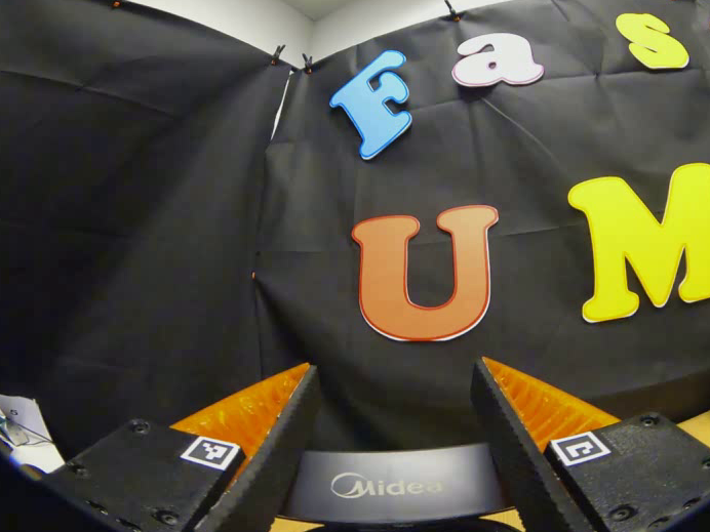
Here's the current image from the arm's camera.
depth of point 336,150 (mm)	771
point 150,129 depth from viewpoint (mm)	615
point 336,207 camera distance (mm)	728
distance camera to point 632,194 (mm)	394
distance camera to point 318,105 (mm)	838
